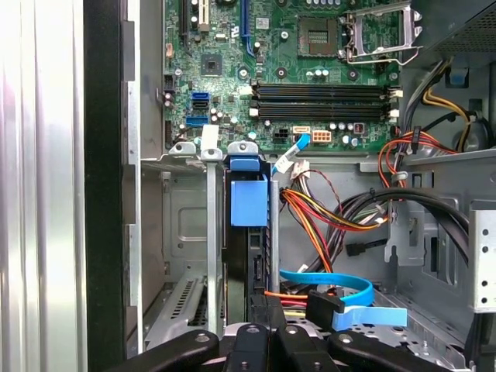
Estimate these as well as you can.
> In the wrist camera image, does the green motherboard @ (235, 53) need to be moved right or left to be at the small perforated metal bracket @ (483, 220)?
Right
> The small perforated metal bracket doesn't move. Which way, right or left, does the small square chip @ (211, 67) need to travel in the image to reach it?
Right
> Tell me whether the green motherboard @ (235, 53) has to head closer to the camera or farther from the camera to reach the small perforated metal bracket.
Closer
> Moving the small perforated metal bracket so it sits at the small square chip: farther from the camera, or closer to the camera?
Farther
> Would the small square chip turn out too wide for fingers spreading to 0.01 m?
Yes
